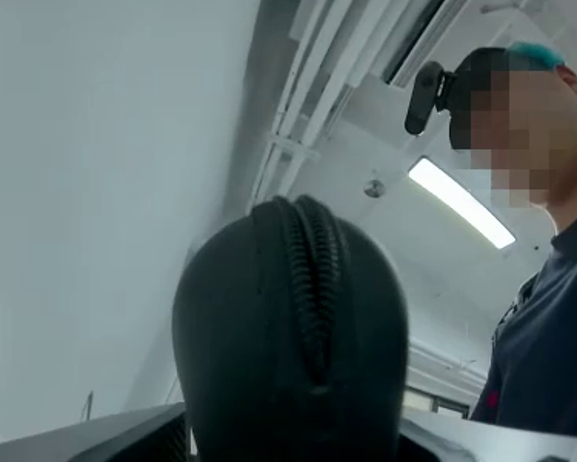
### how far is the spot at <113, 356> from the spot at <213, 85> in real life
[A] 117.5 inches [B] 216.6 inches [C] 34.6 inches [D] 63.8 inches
D

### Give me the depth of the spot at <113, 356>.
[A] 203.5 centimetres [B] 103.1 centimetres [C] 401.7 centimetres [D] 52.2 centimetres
B

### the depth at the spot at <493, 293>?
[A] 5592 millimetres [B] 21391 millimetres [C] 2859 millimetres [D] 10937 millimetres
C

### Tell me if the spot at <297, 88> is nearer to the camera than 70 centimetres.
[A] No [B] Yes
A

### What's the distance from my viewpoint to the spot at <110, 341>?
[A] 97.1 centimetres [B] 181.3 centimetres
A

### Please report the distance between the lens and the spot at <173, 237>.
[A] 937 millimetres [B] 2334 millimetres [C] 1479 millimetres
C

